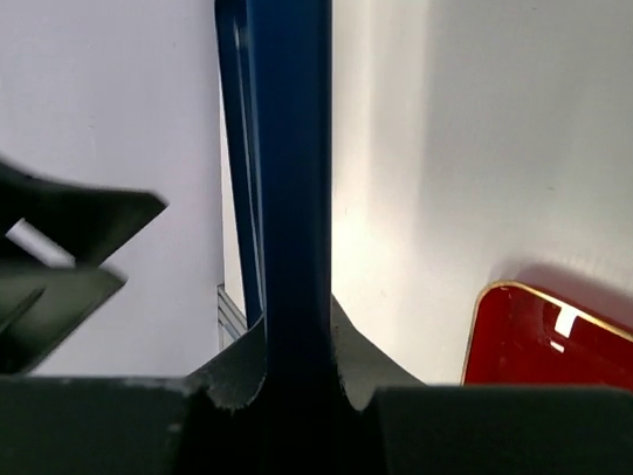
> Depth reading at the spot at pixel (281, 165)? Use cm.
~7.0 centimeters
> Depth check: which is nearer the camera, the spot at pixel (598, 111) or the spot at pixel (144, 45)?
the spot at pixel (598, 111)
> Does the spot at pixel (502, 449) or the spot at pixel (561, 131) sit farther from the camera?
the spot at pixel (561, 131)
> How far does the camera sit from the spot at pixel (555, 32)? Use cm.
~23.4 centimeters
> How far do you reckon the spot at pixel (598, 111) is from the spot at pixel (502, 449)? Use cm.
~24.3 centimeters
